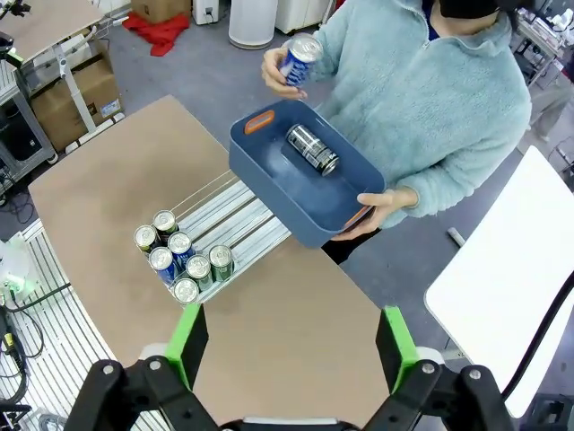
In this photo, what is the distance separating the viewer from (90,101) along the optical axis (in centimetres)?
174.3

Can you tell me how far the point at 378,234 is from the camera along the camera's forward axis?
1945 mm

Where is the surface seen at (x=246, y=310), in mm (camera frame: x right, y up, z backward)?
(-98, -211, -766)

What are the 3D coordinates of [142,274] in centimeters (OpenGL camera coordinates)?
(-36.9, -12.8, -76.3)

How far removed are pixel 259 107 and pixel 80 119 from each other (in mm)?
1280

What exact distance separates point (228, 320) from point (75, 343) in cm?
49.8

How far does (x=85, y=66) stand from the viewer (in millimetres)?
1704

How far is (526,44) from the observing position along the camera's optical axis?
310.7cm

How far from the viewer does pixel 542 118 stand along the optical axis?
2661 mm

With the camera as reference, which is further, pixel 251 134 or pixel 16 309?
pixel 16 309

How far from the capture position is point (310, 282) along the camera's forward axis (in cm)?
82.1

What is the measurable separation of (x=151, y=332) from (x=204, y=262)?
246 millimetres

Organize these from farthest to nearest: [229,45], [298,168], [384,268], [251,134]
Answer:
[229,45] → [384,268] → [298,168] → [251,134]

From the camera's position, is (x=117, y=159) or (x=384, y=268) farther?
(x=384, y=268)

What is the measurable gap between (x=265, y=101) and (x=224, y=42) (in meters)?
0.821

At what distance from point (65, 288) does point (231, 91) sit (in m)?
1.877

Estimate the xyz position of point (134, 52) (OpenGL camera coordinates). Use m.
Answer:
(-1.330, 1.506, -2.337)

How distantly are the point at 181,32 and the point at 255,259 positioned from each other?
2.662 metres

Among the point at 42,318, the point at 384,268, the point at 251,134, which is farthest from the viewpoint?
the point at 384,268

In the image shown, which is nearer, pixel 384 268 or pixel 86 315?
pixel 86 315

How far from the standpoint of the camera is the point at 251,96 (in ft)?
7.409

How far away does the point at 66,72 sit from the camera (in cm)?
135.6

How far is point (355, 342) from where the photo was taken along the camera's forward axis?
768 mm
